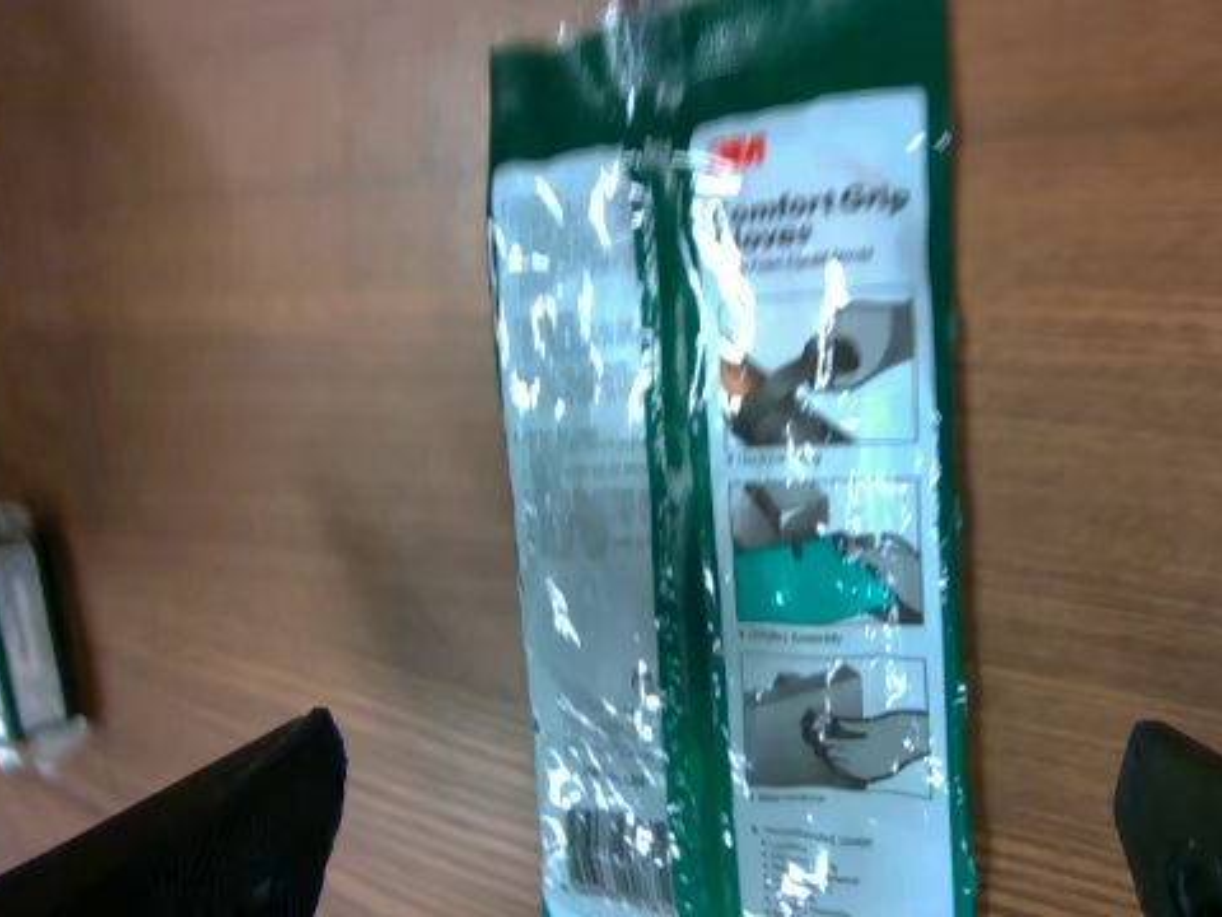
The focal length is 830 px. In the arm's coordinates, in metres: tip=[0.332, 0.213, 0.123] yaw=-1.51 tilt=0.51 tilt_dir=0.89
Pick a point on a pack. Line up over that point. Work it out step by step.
Pack: pixel (724, 131)
Going straight down, the gripper lands at: (922, 552)
Gap right in the picture ≈ -0.056 m
Gap up in the picture ≈ 0.111 m
Picture right, in the arm's axes = (cos(yaw), sin(yaw)) = (cos(-1.51), sin(-1.51)) = (0.061, -0.998)
Picture up, in the arm's axes = (-sin(yaw), cos(yaw)) = (0.998, 0.061)
Move = gap right * picture right + gap up * picture up = -0.056 * (0.061, -0.998) + 0.111 * (0.998, 0.061) = (0.107, 0.063) m
New position = tip + move = (0.332, 0.213) + (0.107, 0.063) = (0.439, 0.276) m
Distance to move = sqrt(0.107^2 + 0.063^2) = 0.124 m
Lined up already (within 0.02 m)? 0.124 >= 0.02, so no
